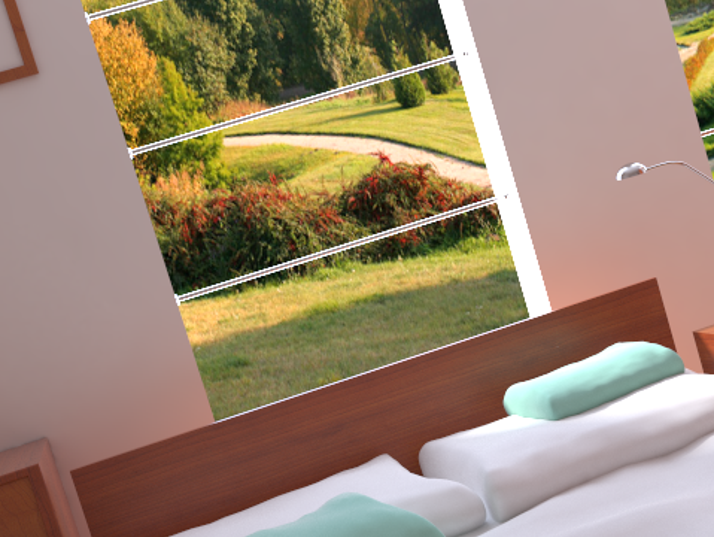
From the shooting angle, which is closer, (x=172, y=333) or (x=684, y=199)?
(x=172, y=333)

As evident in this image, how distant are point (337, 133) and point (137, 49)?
853 mm

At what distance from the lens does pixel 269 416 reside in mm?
2961

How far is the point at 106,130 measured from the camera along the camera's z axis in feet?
10.3

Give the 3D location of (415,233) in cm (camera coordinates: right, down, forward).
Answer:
(24, -14, 541)

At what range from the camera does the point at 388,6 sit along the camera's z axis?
17.6 ft

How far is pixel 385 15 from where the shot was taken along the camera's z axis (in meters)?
5.37

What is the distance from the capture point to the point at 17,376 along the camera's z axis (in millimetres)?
3099

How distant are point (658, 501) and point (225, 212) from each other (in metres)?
3.26

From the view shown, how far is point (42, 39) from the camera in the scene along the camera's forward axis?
3.11 metres

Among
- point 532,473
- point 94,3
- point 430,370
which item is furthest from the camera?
point 94,3

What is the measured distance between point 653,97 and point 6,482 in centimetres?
185

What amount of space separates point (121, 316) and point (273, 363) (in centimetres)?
220

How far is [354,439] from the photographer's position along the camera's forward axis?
9.84 feet

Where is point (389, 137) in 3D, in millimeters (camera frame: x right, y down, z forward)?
(132, -526, 5391)

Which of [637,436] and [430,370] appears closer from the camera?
[637,436]

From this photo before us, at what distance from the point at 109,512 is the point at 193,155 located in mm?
2552

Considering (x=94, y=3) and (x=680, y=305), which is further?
(x=94, y=3)

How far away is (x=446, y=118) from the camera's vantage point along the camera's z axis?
5.41 m

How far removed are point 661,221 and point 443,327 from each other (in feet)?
6.92

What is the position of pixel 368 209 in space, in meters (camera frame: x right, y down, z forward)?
(0.05, -0.24, 5.39)

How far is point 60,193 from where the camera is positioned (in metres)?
3.12

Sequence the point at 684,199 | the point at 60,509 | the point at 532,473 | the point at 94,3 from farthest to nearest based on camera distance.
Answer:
the point at 94,3, the point at 684,199, the point at 60,509, the point at 532,473
